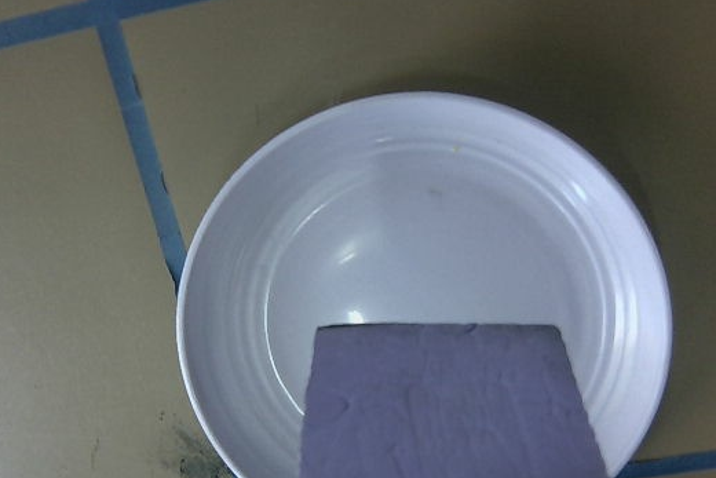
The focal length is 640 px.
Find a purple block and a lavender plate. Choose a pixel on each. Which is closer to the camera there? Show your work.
Purple block: pixel (448, 444), depth ≈ 12.6 cm
Lavender plate: pixel (223, 320), depth ≈ 26.4 cm
Comparison: 12.6 < 26.4
Closer: purple block
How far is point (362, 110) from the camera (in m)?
0.229
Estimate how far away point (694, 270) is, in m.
0.266
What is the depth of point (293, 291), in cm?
27.1
